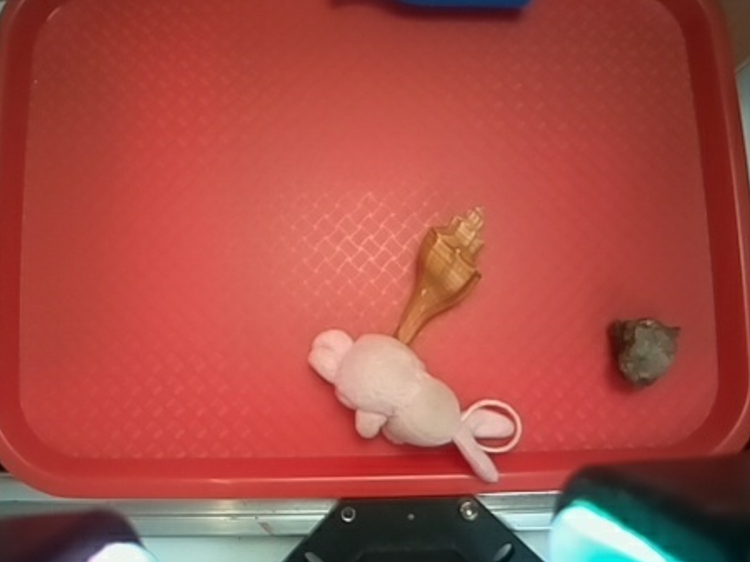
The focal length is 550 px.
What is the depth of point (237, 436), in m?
0.28
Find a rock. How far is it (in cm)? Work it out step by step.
Pixel: (645, 349)
Edge pixels: (644, 319), (644, 387)
Size in the image = 387 - 319 = 68 px
True size: about 3.3 cm
Distance = focal length * true size / size in the image = 550 * 3.3 / 68 = 26.7 cm
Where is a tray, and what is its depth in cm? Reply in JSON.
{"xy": [14, 244], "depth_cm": 28.1}
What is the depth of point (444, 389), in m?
0.26
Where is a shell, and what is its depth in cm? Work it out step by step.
Pixel: (445, 274)
Edge pixels: (416, 269), (474, 286)
Size in the image = sqrt((474 - 416)^2 + (286 - 269)^2) = 60 px
True size: about 2.9 cm
Distance = focal length * true size / size in the image = 550 * 2.9 / 60 = 26.6 cm
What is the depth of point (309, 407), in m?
0.28
